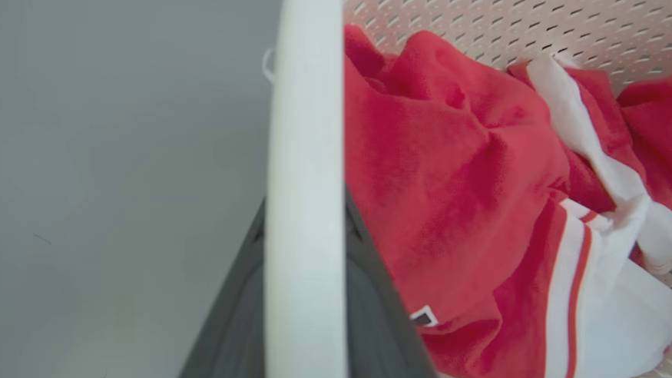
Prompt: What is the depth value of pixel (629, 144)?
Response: About 18.9 cm from the camera.

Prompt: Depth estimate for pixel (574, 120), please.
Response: About 18.4 cm from the camera.

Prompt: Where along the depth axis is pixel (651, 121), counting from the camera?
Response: Approximately 18.9 cm.

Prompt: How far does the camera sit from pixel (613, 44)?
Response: Close to 19.6 cm.

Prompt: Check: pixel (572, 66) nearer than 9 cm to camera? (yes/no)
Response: no

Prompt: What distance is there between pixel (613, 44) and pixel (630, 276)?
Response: Straight line: 11.4 cm.

